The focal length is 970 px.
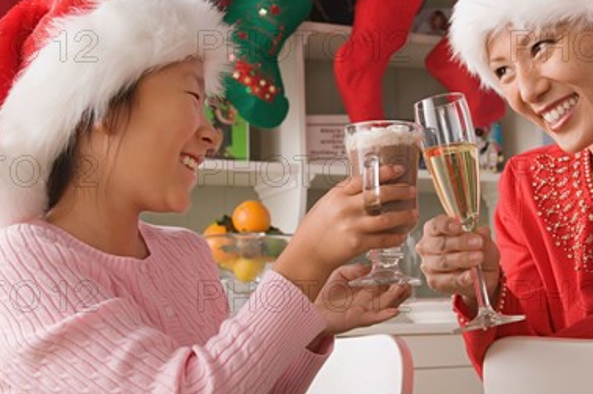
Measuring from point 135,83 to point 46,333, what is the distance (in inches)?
15.9

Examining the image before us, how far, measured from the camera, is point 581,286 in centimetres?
141

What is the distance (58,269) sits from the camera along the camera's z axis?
0.96 meters

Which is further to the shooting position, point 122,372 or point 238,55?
point 238,55

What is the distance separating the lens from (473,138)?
1110 mm

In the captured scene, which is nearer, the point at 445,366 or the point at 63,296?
the point at 63,296

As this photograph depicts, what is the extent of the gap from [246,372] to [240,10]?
162 cm

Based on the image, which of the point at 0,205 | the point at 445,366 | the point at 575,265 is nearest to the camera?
the point at 0,205

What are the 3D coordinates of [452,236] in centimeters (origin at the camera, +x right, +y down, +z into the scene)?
(18, 5, 111)

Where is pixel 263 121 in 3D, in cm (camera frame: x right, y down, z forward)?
(-8, -18, 232)

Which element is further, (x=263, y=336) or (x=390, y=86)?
(x=390, y=86)

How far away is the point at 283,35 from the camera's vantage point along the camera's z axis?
93.2 inches

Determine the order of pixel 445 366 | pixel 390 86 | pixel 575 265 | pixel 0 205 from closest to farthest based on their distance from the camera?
pixel 0 205 < pixel 575 265 < pixel 445 366 < pixel 390 86

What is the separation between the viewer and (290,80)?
2.50 metres

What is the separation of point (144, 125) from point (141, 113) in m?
0.02

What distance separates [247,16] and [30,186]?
4.20ft

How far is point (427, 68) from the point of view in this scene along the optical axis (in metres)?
2.64

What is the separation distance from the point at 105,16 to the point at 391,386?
57 centimetres

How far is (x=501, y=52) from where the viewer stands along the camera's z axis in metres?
1.53

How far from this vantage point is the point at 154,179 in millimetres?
1137

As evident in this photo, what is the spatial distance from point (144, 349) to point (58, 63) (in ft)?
1.50

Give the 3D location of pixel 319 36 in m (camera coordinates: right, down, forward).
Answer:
(0.06, -0.42, 2.55)

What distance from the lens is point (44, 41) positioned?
1.21 meters
